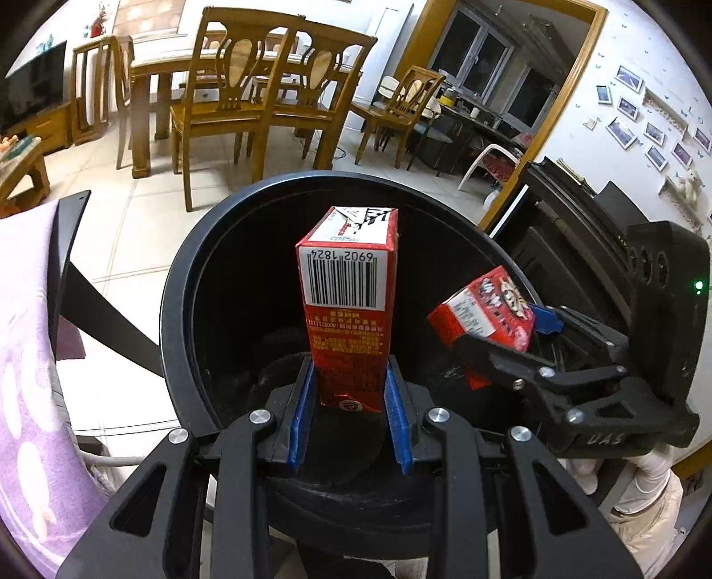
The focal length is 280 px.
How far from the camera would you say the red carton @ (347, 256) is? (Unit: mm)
83 mm.

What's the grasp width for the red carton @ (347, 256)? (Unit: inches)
1.2 in.

